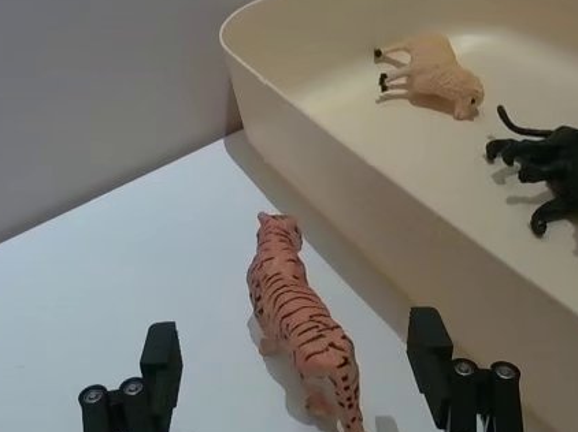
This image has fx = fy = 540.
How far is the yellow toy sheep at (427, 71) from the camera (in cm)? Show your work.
Physical size ≈ 7.9 cm
Edge pixels: (375, 60), (481, 83)
Size in pixels = √((481 - 375)² + (83 - 60)²) = 108 px
Depth = focal length · physical size / size in pixels = 540 · 7.9 / 108 = 39.5 cm
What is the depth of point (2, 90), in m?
0.28
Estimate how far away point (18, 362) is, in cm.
26.8
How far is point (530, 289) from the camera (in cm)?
17.8
